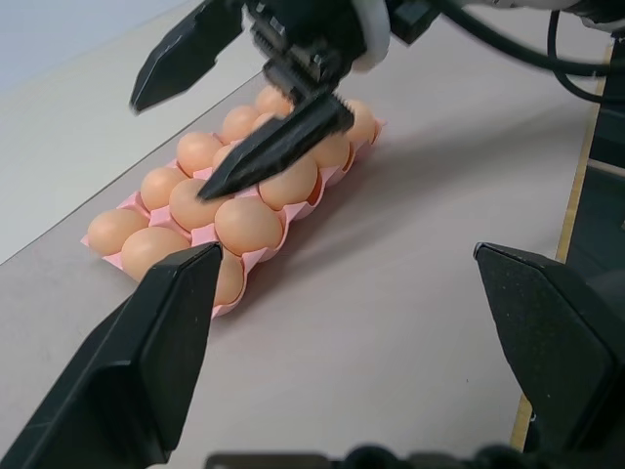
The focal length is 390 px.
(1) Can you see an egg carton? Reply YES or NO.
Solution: YES
